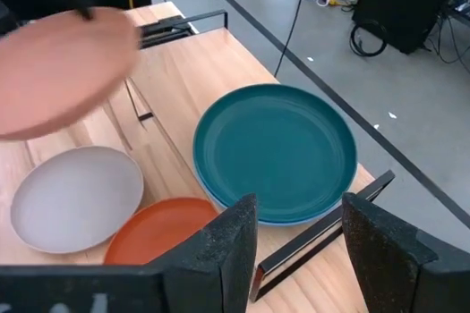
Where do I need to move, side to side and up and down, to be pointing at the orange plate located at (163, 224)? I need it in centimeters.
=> 18.9 to the left and 20.6 down
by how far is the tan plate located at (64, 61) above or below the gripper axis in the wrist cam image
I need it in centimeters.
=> 3.9 up
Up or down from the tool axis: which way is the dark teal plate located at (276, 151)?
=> down
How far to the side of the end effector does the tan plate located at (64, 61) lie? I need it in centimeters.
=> 25.0 to the left
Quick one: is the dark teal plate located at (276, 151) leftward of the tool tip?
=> yes
